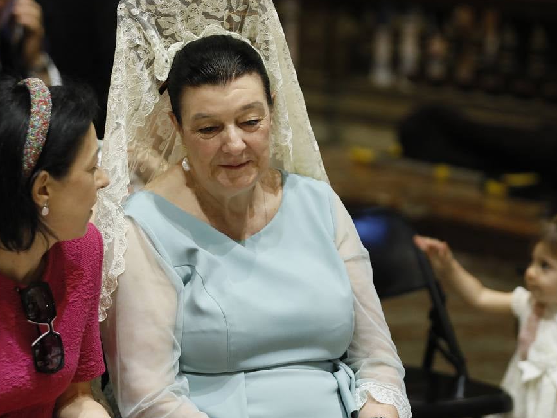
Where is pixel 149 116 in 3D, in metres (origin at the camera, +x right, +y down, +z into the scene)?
(-0.32, -0.23, 2.93)

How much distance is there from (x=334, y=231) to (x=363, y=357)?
325 mm

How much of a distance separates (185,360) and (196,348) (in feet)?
0.17

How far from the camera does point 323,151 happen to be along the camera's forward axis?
9.20 m

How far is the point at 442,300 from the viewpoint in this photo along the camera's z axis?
4.01 m

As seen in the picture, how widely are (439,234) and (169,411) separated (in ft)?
15.8

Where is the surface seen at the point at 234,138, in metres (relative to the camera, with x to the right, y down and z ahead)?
(-0.10, -0.16, 2.74)

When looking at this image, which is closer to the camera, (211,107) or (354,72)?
(211,107)

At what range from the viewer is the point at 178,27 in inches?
113

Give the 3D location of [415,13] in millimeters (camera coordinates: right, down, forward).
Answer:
(1069, -1522, 9250)

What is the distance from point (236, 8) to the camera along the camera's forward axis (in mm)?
2942

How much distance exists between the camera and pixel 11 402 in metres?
2.34

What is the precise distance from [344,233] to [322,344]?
1.01ft

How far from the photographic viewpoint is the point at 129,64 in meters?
2.83

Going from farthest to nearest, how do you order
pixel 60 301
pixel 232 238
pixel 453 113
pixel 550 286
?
pixel 453 113
pixel 550 286
pixel 232 238
pixel 60 301

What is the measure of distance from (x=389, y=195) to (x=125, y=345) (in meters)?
5.34

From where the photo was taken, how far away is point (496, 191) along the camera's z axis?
309 inches

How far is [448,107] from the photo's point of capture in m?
8.39

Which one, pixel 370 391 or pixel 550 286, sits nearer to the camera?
pixel 370 391

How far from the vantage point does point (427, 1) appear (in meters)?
9.10

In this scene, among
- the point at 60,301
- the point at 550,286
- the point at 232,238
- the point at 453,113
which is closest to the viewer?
the point at 60,301

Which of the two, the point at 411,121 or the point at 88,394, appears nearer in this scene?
the point at 88,394

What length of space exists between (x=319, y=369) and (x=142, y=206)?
1.92 feet
